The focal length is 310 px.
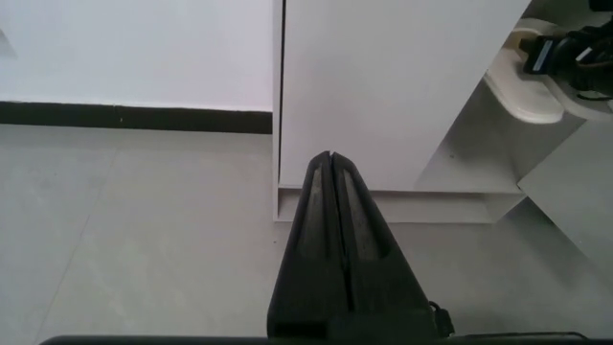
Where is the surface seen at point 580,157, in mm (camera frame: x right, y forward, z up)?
(480, 528, 35)

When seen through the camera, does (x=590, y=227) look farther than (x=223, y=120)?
No

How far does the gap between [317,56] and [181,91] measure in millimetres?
487

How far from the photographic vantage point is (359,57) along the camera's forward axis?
391mm

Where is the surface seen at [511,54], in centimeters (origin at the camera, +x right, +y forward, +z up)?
(31.1, 45.7, 18.5)

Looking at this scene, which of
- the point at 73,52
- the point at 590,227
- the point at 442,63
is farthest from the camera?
the point at 73,52

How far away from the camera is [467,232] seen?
0.764 metres

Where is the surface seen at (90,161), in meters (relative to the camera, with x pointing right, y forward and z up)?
(-0.525, 0.754, 0.039)

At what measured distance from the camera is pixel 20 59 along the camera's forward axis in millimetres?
670

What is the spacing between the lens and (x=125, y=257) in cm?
63.7

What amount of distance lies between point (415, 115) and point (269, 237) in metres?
0.406

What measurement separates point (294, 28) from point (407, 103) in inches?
7.79

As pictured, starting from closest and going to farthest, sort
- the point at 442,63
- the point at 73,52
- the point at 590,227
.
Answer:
the point at 442,63
the point at 590,227
the point at 73,52

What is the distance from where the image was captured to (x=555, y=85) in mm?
404

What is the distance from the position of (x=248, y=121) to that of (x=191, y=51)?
0.216 meters

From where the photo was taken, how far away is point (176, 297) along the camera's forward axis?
0.604m

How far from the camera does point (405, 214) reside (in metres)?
0.754

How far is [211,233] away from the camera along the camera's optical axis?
0.688 meters

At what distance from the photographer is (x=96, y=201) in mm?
699

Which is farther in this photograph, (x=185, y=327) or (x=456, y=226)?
(x=456, y=226)

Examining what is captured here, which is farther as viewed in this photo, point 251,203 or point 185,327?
point 251,203

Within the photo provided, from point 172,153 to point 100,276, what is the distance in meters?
0.322

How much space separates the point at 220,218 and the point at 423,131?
470 mm
